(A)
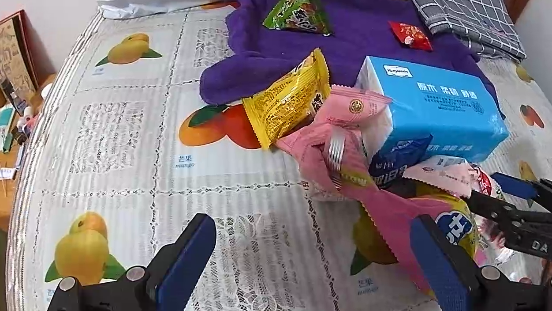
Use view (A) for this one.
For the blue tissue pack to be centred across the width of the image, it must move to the left.
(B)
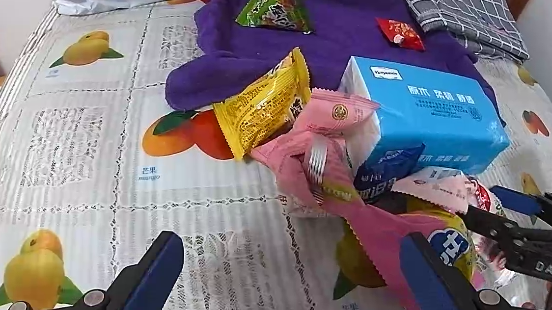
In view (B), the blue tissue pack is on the right.
